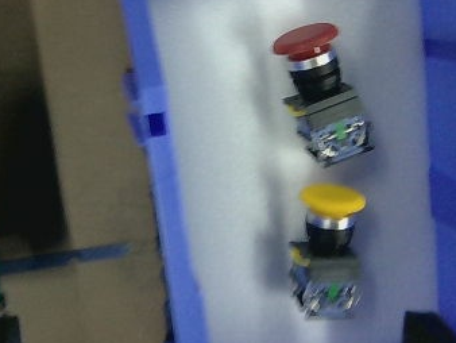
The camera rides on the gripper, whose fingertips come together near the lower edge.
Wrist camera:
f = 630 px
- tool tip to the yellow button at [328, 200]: 10.2in
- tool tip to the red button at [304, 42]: 9.9in
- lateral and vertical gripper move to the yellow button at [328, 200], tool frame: 3.7in right and 1.2in down
